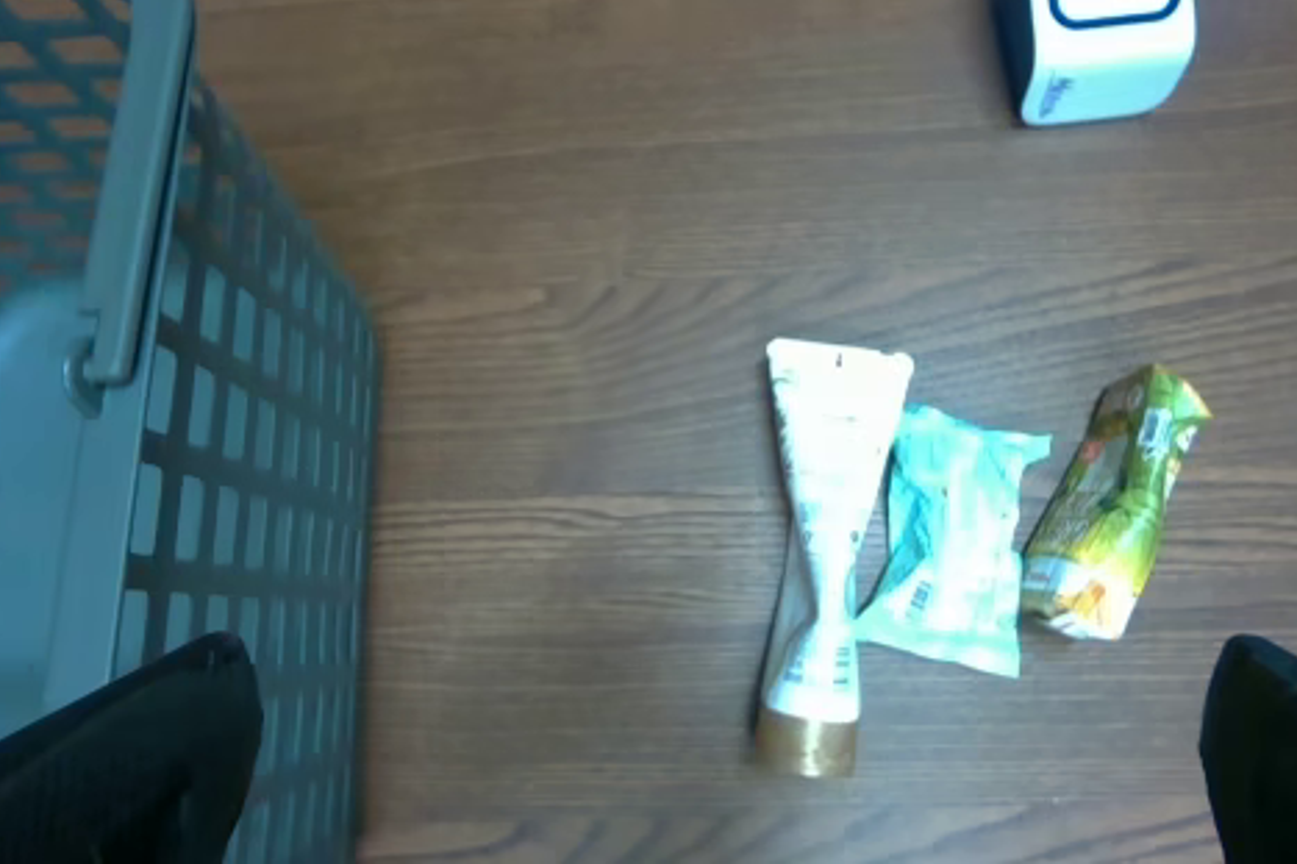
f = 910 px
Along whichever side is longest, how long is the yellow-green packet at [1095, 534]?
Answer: approx. 13.6 centimetres
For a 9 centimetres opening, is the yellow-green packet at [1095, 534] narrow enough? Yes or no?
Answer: yes
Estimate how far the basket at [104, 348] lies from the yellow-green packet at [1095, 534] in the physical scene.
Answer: approx. 39.6 centimetres
